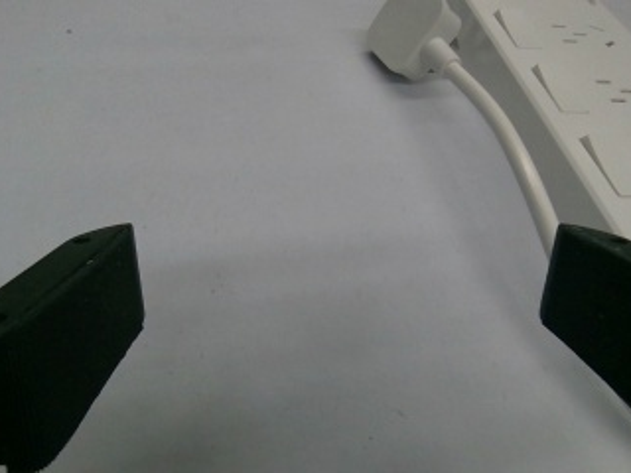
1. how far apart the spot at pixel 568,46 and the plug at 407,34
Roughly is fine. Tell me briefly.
Going straight from the spot at pixel 568,46 to the plug at 407,34 covers 3 in.
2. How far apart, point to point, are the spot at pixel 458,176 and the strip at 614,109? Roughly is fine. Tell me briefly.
The distance of the spot at pixel 458,176 from the strip at 614,109 is about 3 in.
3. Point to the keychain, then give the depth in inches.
This image doesn't seem to have a keychain in it.
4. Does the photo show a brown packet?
nope
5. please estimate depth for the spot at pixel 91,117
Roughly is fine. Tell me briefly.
Relative to the camera, the spot at pixel 91,117 sits at a depth of 7 in.
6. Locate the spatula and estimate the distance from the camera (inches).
I don't see any spatula in this image.
